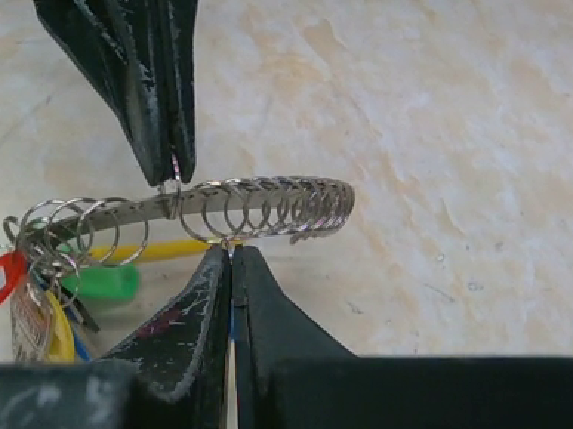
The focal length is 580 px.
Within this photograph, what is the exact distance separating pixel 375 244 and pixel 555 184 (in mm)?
162

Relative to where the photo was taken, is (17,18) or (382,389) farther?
(17,18)

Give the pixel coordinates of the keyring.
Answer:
(252, 204)

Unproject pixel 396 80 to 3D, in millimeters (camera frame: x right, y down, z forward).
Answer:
(75, -93, 402)

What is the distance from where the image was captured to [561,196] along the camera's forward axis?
0.41 m

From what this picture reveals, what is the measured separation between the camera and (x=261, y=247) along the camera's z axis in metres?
0.30

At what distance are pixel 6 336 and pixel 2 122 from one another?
0.362 feet

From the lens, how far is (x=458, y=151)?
0.39 metres

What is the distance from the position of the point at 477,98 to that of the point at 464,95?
12 mm

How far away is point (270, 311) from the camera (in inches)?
3.92

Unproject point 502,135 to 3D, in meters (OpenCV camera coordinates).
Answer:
(0.152, -0.056, 0.414)

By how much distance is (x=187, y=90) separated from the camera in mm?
165

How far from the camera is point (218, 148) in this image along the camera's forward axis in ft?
1.06

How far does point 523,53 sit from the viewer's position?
0.47 meters

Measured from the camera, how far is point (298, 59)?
1.238 feet

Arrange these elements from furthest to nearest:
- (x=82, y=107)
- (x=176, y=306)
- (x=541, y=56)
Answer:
(x=541, y=56) → (x=82, y=107) → (x=176, y=306)

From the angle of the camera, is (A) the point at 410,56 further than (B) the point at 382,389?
Yes

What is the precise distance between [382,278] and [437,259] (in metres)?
0.04
